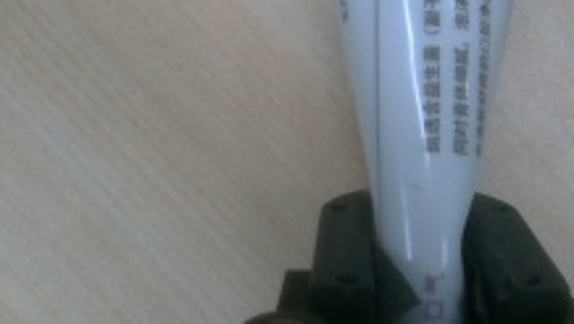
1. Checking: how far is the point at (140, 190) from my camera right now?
12.9 centimeters
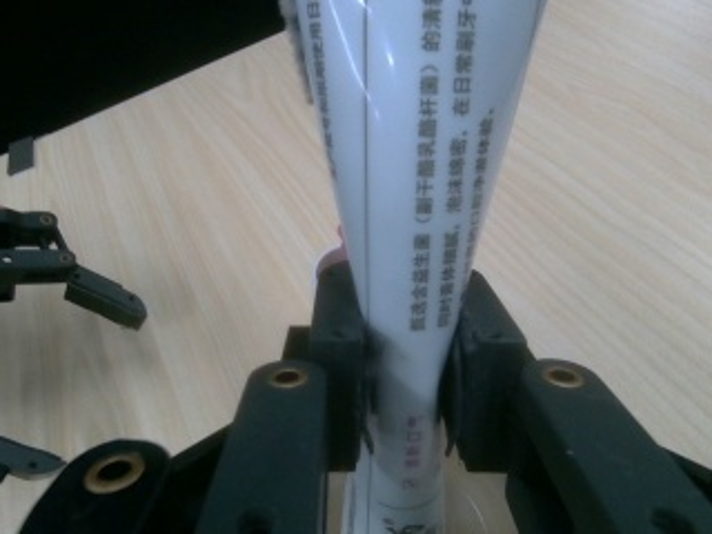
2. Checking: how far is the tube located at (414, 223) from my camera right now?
6.7 centimeters
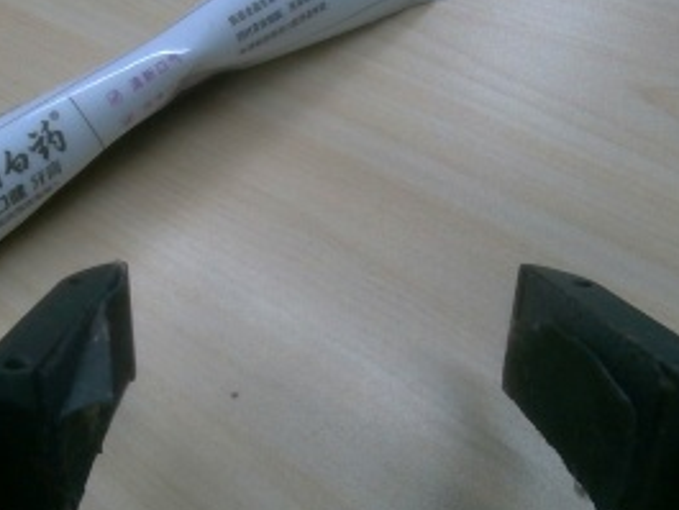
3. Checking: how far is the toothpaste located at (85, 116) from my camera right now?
12.1 centimeters
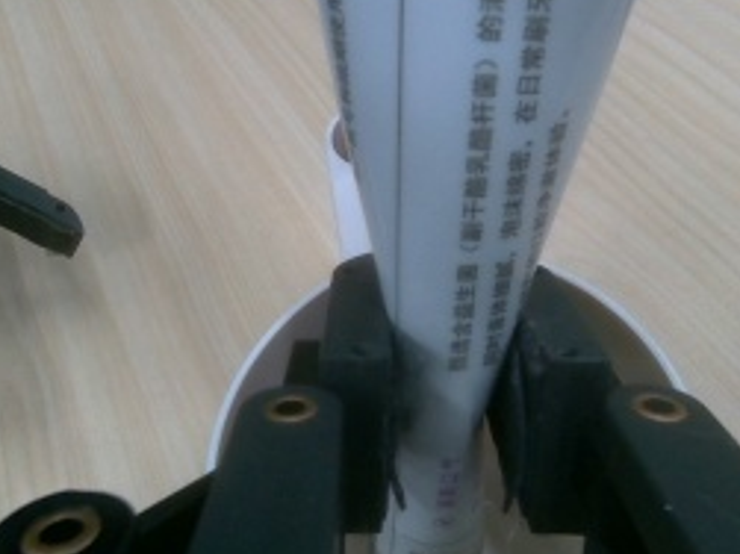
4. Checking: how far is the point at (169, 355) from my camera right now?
22.6 centimeters
